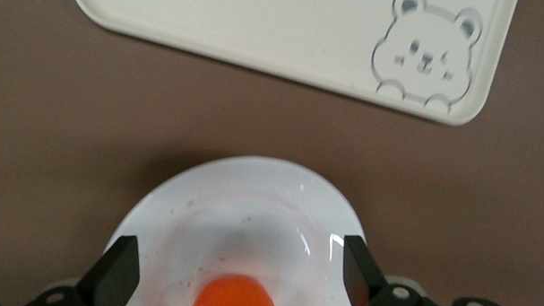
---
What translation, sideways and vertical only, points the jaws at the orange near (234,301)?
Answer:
left: 1.4 cm; down: 10.2 cm
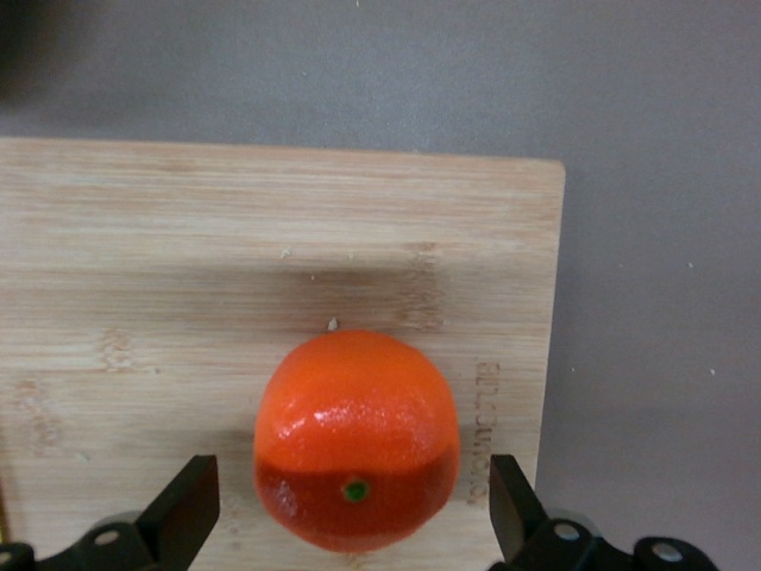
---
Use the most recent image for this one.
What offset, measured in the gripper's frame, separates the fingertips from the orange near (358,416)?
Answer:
right: 0.3 cm; up: 2.6 cm; back: 2.3 cm
